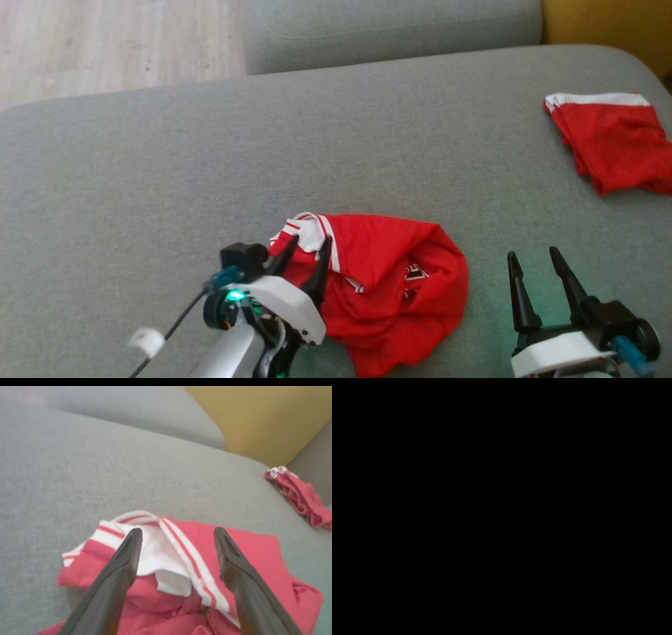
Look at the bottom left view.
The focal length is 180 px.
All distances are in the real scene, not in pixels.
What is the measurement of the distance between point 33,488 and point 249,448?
0.703 meters

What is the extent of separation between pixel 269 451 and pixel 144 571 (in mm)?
755

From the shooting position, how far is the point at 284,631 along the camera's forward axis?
0.049 metres

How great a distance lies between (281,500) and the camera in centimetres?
38.1

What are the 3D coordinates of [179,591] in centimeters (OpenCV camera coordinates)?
(0.9, 5.5, 12.1)

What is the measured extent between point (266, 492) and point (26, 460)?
397 millimetres

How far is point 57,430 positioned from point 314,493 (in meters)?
0.505

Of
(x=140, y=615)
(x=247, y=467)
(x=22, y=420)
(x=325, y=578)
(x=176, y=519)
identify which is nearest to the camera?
(x=140, y=615)

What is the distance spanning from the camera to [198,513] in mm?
233

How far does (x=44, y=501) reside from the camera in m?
0.165

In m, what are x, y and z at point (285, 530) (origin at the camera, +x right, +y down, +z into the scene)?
(0.203, 0.034, 0.299)

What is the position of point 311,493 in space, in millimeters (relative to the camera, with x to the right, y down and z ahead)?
(320, -38, 382)

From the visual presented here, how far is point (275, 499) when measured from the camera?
1.219 feet

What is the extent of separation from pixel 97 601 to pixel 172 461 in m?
0.262

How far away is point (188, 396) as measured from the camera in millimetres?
812

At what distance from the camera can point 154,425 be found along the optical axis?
20.51 inches

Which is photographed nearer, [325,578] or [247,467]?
[325,578]

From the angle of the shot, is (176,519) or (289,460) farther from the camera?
(289,460)

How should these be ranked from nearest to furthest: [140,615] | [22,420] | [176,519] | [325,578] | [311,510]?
[140,615] < [176,519] < [22,420] < [325,578] < [311,510]

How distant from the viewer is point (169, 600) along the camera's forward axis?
0.412 ft

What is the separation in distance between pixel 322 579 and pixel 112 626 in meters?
0.332

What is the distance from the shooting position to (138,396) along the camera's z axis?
21.00 inches

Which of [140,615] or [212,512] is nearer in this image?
[140,615]
